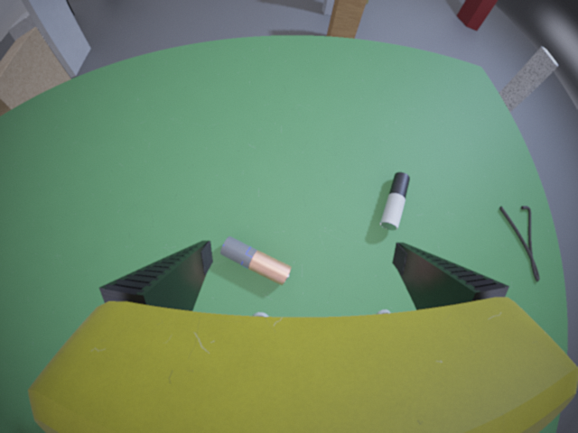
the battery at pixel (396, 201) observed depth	0.271 m
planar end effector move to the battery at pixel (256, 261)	left: 0.041 m, down: 0.051 m
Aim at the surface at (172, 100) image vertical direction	up
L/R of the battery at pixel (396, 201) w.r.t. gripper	right
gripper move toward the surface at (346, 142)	right: 0.064 m, up: 0.058 m, forward: 0.197 m
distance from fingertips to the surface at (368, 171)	0.198 m
